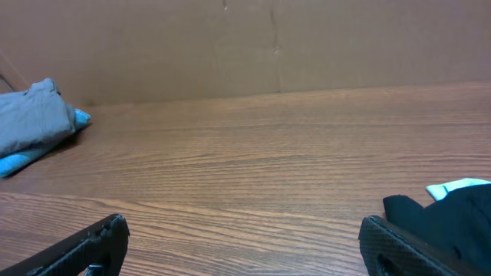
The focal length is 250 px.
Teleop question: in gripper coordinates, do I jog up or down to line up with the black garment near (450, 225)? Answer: Shift down.
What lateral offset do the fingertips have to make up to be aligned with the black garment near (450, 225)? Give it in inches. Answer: It comes to 7.9 in right.
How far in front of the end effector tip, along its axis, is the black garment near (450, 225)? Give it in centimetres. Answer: 11.1 cm or so.
